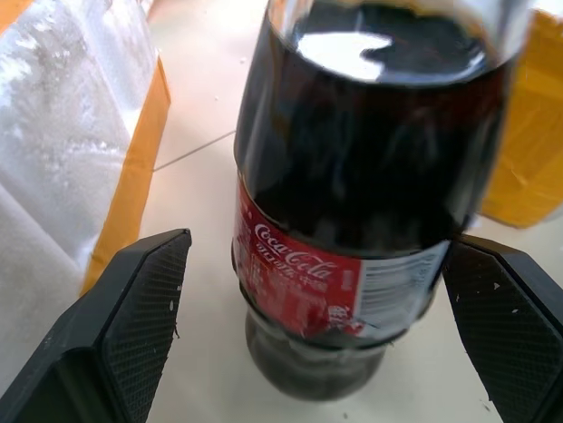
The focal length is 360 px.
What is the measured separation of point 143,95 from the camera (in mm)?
190

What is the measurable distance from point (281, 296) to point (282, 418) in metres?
0.067

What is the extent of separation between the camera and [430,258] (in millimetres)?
76

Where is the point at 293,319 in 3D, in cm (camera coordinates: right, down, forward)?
(0.3, 2.6, 8.7)

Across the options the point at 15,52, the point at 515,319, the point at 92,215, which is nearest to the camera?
the point at 515,319

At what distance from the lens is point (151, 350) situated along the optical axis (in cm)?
7.3

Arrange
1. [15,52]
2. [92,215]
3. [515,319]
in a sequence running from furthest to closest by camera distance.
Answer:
[92,215], [15,52], [515,319]

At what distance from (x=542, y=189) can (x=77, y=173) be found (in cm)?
19.6

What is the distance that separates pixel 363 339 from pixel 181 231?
5.4 cm

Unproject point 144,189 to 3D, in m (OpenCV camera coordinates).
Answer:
(-0.073, -0.012, 0.189)

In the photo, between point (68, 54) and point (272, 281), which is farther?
point (68, 54)

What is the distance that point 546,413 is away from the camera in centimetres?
6.1

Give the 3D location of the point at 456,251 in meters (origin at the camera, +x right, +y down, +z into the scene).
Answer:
(0.043, 0.010, 0.087)

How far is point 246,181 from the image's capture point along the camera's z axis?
2.88 inches

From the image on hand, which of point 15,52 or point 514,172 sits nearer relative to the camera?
point 15,52

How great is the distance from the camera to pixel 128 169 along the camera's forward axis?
0.167 metres

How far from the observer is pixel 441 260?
0.080 metres

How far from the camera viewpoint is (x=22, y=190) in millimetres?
98

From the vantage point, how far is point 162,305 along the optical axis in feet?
0.262

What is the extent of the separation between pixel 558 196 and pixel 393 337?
0.128 metres

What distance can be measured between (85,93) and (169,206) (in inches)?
2.76

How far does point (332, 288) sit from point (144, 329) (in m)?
0.039

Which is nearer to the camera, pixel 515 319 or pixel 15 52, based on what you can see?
pixel 515 319
